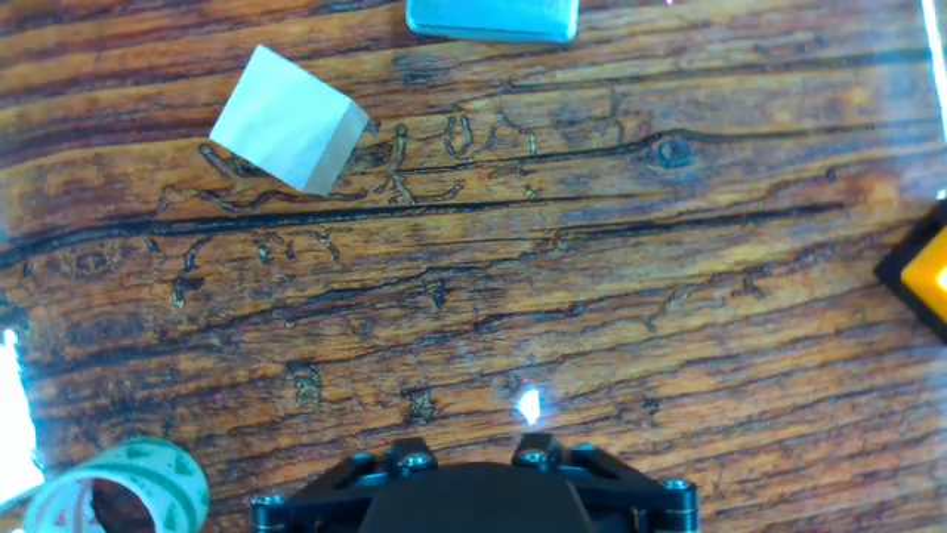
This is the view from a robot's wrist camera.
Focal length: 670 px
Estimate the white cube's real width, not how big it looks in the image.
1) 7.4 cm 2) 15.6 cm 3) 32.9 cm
1
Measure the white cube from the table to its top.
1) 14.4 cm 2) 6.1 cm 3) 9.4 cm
2
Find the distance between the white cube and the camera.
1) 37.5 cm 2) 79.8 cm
1
